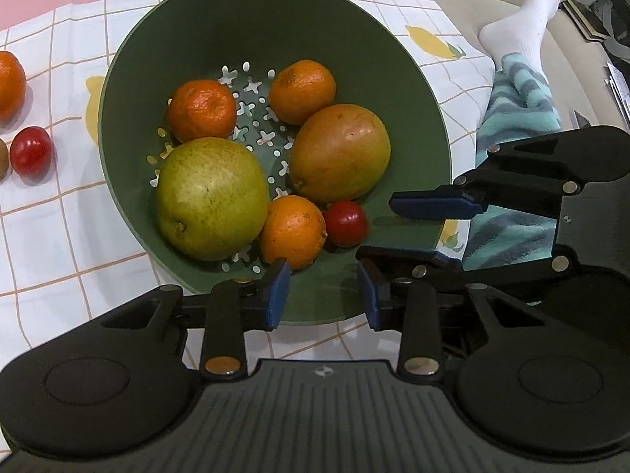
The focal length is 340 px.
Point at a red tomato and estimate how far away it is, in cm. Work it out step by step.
Pixel: (345, 223)
Edges: (342, 202), (351, 247)
Apparent size = sqrt((351 - 342)**2 + (247 - 202)**2) = 46 px
Actual size ~ 2.9 cm
Depth = focal length * actual size / apparent size = 340 * 2.9 / 46 = 21.4 cm
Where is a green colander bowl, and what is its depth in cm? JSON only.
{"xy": [276, 29], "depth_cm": 21.3}
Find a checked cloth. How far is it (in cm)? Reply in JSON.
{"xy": [50, 247], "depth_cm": 15.3}
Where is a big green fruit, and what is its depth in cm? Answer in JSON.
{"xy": [212, 197], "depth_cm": 14.8}
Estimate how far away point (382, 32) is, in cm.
21.0
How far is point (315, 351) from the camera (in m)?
0.205
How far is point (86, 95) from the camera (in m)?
0.186
